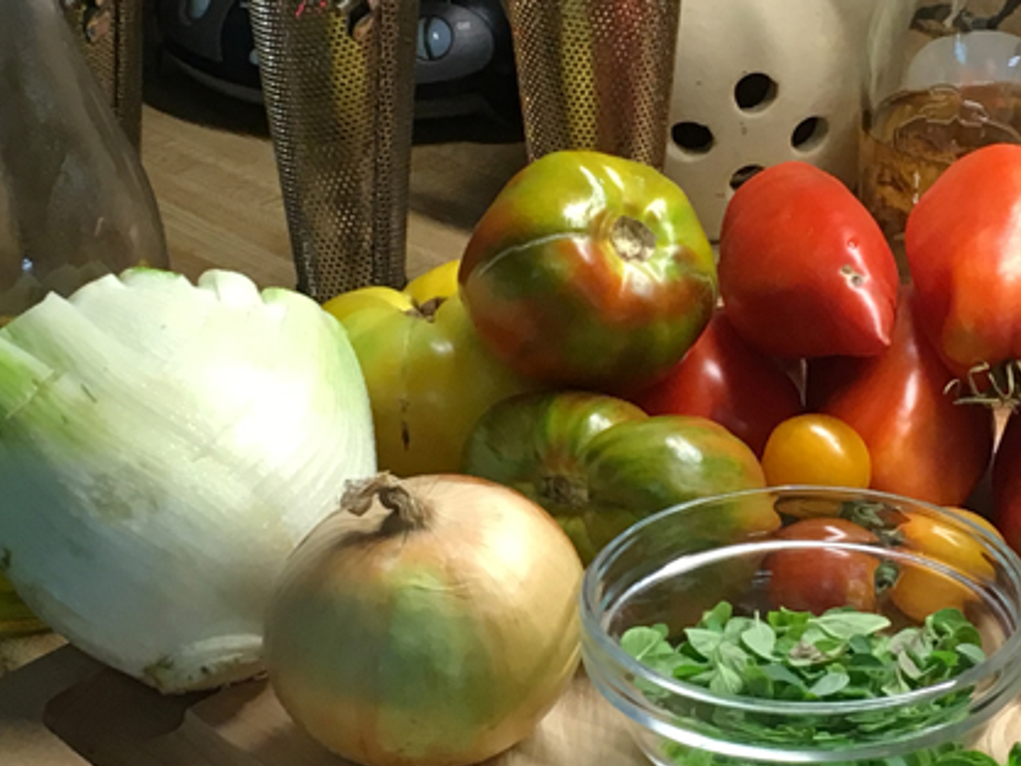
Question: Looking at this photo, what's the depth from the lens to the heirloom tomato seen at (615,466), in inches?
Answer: 32.8 inches.

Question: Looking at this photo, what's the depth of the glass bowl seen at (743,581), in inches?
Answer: 32.9 inches.

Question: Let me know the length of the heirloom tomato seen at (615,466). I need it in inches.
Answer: 3.6 inches.

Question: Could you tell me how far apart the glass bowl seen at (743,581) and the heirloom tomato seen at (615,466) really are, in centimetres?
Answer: 5.1 centimetres.

